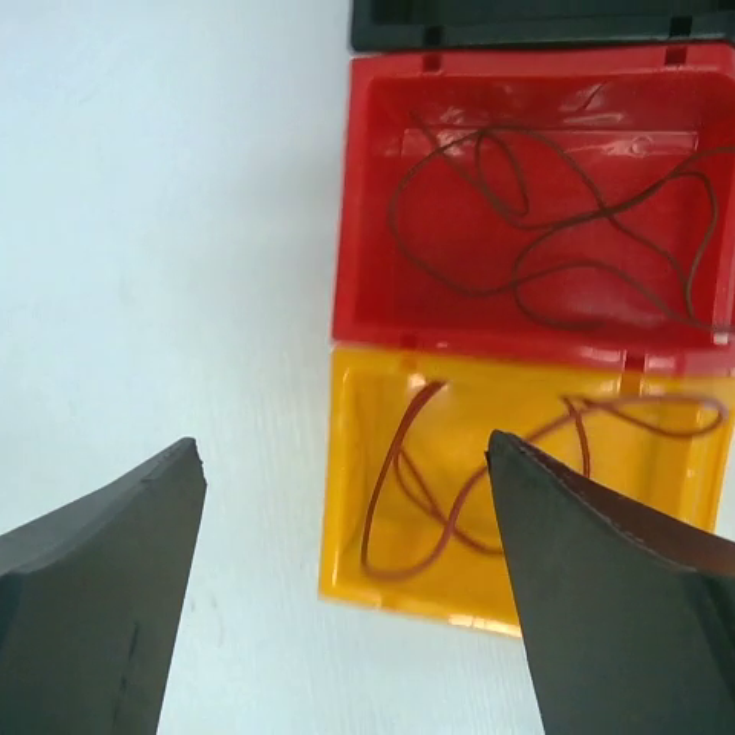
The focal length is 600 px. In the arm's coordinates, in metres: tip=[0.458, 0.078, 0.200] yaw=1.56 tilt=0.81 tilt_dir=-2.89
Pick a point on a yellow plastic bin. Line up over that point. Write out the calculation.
Yellow plastic bin: pixel (469, 397)
Going straight down, the gripper lands at: (439, 370)
Offset right in the picture ≈ 0.016 m
Offset up in the picture ≈ -0.014 m
Picture right, in the arm's axes = (cos(yaw), sin(yaw)) = (cos(1.56), sin(1.56)) = (0.011, 1.000)
Picture up, in the arm's axes = (-sin(yaw), cos(yaw)) = (-1.000, 0.011)
Move = offset right × picture right + offset up × picture up = 0.016 × (0.011, 1.000) + (-0.014) × (-1.000, 0.011) = (0.014, 0.016) m
Target = tip + move = (0.458, 0.078) + (0.014, 0.016) = (0.472, 0.094) m
Distance to move = √(0.014² + 0.016²) = 0.021 m
Lined up to begin with (within 0.02 m)? 0.021 ≥ 0.02, so no
